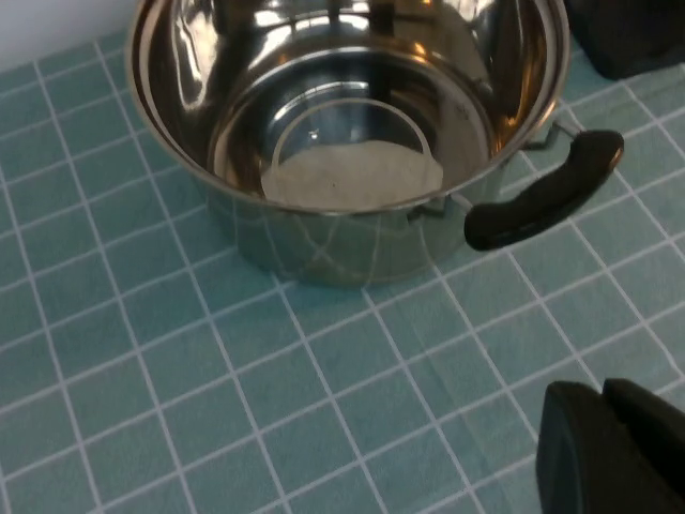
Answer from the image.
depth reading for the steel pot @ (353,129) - 47.2 cm
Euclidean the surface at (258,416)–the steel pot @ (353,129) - 21.6 cm
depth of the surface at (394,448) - 37.9 cm
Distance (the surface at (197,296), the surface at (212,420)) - 8.3 cm
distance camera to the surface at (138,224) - 44.8 cm
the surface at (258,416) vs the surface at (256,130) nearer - the surface at (258,416)
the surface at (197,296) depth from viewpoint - 42.3 cm
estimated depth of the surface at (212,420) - 38.7 cm
